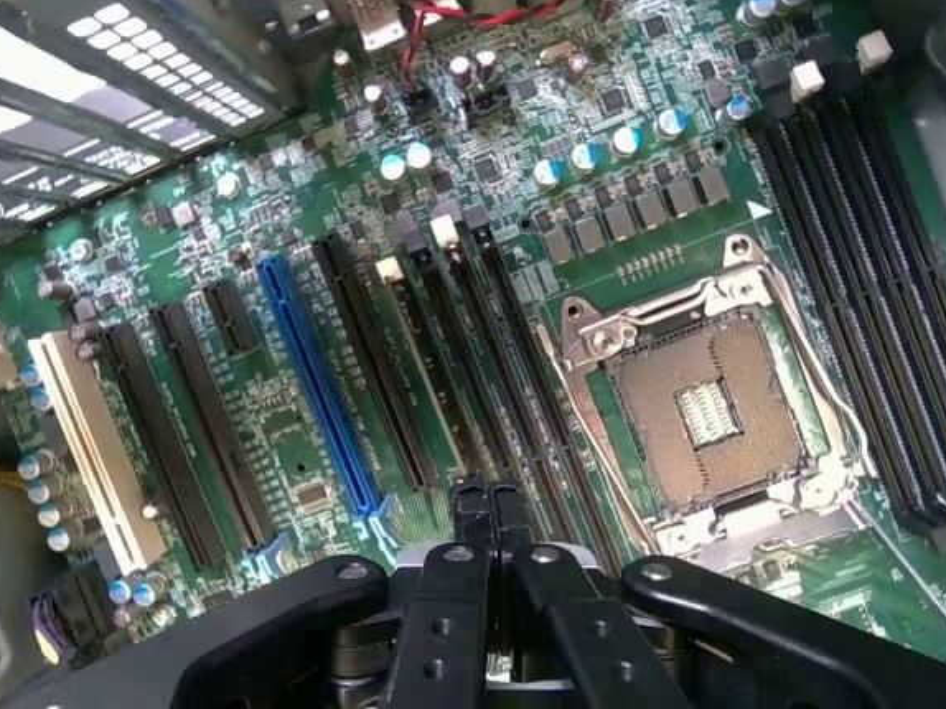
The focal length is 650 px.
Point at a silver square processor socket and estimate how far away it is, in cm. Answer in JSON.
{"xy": [711, 404], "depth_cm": 21.2}
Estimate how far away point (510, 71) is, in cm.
21.2
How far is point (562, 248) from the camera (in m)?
0.207
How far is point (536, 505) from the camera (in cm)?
21.7
